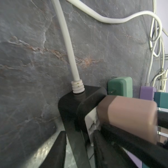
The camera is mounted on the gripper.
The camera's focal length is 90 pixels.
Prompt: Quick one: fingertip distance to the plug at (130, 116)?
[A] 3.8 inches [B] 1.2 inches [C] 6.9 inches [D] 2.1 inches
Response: [D] 2.1 inches

